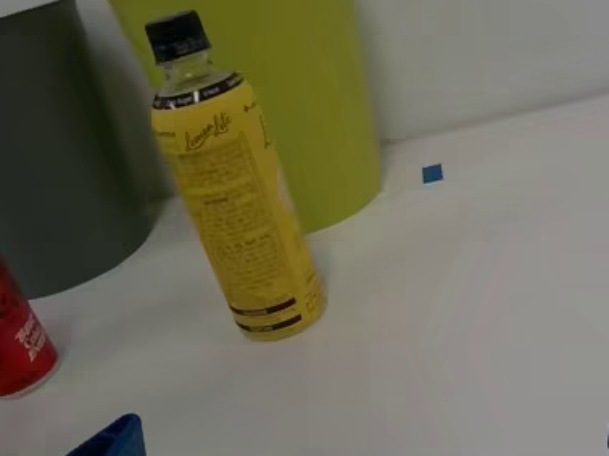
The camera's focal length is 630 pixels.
how far apart the taller yellow bottle near x=218, y=142 and the short red can near x=21, y=350
Answer: 212mm
Which sits in front relative to the camera, the taller yellow bottle near x=218, y=142 or the short red can near x=21, y=350?
Answer: the taller yellow bottle
The taller yellow bottle near x=218, y=142: how wide?
Answer: 60mm
Quick question, how long is the taller yellow bottle near x=218, y=142?
Answer: 204mm
